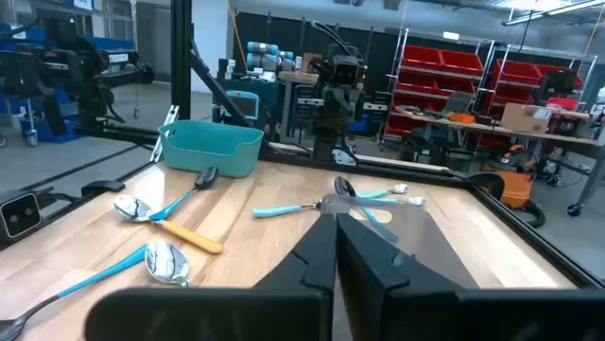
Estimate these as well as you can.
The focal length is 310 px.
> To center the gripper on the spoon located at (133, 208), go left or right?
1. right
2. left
2.
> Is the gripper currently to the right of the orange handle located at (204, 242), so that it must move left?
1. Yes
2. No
1.
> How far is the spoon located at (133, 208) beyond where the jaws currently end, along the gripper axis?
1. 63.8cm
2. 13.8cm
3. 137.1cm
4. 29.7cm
4.
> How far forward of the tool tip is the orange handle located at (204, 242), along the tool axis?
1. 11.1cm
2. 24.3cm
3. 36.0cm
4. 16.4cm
2.
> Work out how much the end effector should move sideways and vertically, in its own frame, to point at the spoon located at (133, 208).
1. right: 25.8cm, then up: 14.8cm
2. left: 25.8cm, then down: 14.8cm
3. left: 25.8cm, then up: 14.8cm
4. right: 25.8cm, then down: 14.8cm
2.
